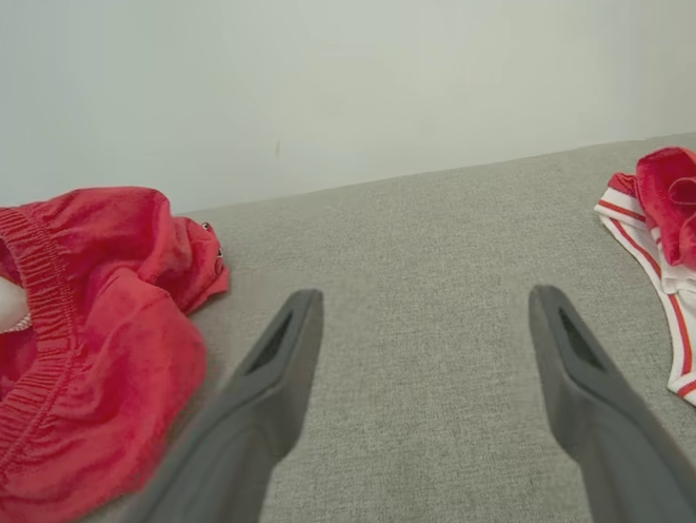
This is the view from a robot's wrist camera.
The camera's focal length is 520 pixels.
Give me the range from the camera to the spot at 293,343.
Roughly 3.7 inches
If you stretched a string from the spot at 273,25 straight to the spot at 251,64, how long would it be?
Roughly 2.0 inches
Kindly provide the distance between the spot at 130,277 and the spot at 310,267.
Roughly 4.3 inches
